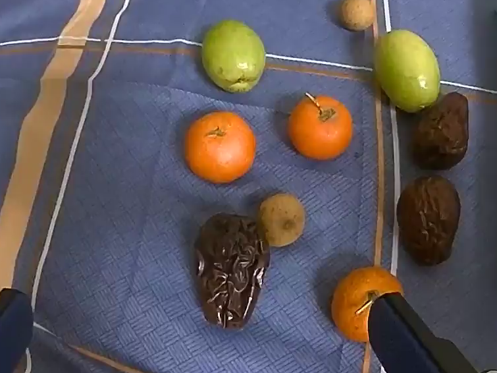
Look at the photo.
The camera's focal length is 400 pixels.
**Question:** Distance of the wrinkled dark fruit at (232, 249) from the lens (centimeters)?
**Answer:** about 19.1 centimeters

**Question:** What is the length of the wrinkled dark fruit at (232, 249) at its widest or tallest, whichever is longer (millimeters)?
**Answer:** about 56 millimeters

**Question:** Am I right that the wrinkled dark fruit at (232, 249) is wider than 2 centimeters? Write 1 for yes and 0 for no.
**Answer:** 1

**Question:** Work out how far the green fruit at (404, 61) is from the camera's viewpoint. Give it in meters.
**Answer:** about 0.200 meters

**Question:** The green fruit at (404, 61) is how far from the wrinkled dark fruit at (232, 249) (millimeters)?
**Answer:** about 142 millimeters

